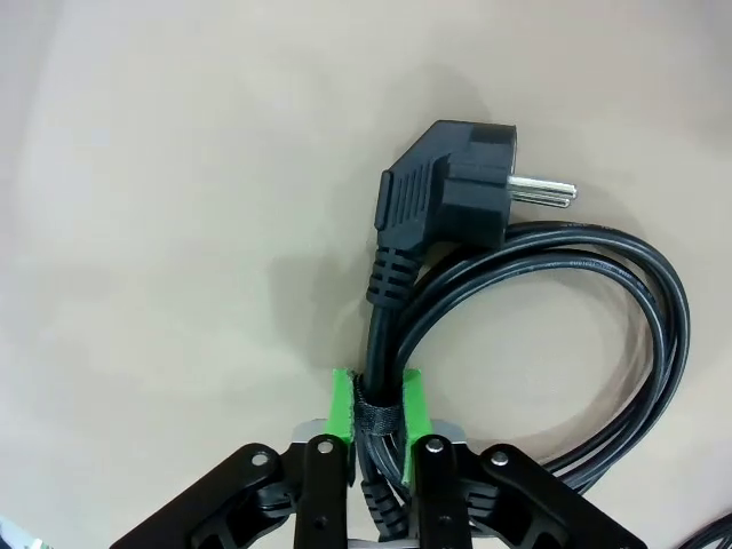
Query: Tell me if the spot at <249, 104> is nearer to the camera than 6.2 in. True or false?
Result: True
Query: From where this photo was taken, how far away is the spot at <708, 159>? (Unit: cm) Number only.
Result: 12.4
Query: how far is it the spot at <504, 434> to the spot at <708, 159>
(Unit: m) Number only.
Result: 0.151
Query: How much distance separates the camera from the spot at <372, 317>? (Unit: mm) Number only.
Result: 138
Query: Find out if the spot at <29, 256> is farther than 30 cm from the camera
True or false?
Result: False
